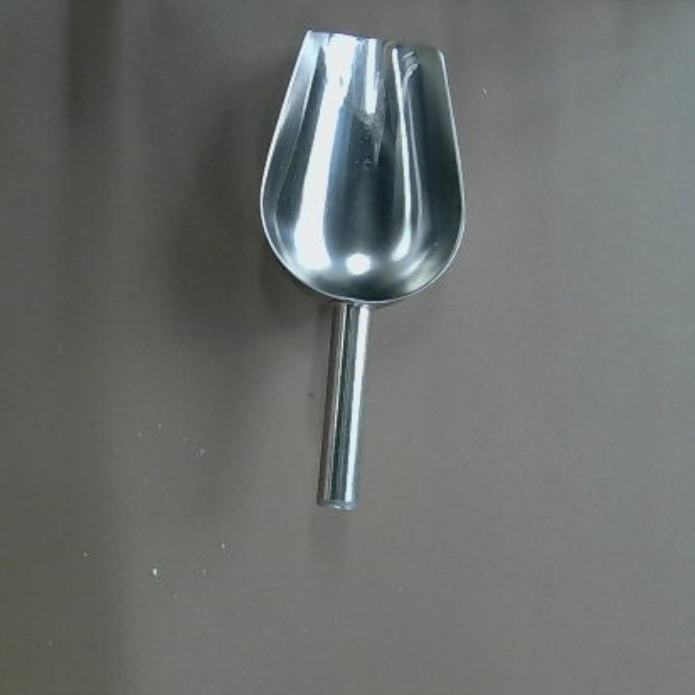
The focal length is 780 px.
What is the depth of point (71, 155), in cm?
39.5
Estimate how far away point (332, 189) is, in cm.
37.8
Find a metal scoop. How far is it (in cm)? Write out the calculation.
Position in the image: (360, 189)
Endpoints: (318, 497), (388, 42)
Apparent size = √((388 - 318)² + (497 - 42)²) = 460 px
Actual size ≈ 22.8 cm
Distance from the camera = focal length · actual size / apparent size = 780 · 22.8 / 460 = 38.7 cm
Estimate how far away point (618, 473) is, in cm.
40.9
